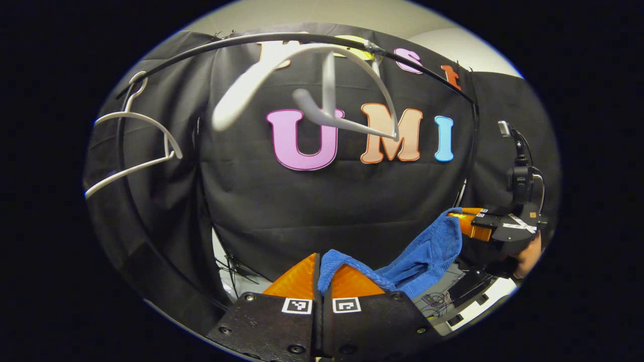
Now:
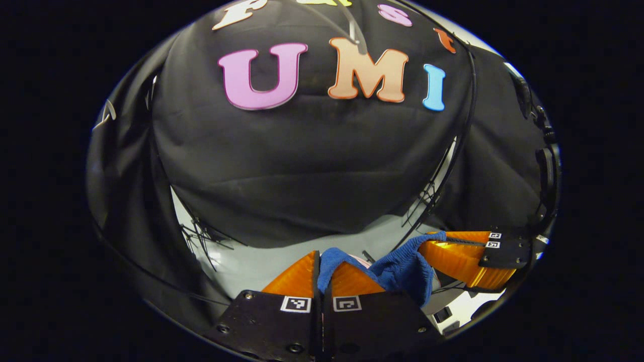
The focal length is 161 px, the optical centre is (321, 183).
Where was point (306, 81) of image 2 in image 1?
[342, 146]
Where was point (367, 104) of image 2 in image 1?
[390, 165]
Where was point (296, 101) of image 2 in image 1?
[334, 165]
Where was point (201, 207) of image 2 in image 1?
[239, 246]
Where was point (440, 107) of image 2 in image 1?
[450, 157]
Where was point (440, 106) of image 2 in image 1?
[450, 156]
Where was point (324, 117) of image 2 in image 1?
[357, 178]
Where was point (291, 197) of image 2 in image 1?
[324, 243]
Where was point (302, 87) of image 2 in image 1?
[340, 153]
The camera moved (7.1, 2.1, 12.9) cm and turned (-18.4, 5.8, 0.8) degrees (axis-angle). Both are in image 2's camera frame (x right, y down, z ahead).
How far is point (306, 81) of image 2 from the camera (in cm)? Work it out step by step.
Same point in image 1: (342, 146)
Lens distortion: too large to triangulate
Estimated depth ≈ 41.4 cm
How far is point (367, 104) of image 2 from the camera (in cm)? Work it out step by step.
Same point in image 1: (390, 165)
Lens distortion: too large to triangulate
Estimated depth ≈ 50.0 cm
